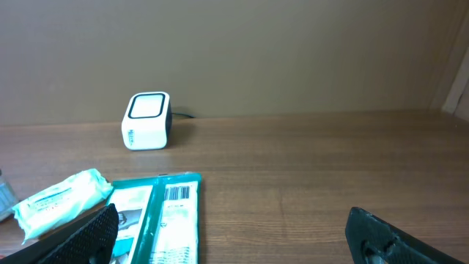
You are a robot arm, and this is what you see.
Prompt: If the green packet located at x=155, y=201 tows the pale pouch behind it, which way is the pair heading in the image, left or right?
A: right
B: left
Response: A

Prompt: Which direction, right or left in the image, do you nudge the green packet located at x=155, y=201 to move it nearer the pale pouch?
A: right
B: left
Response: B

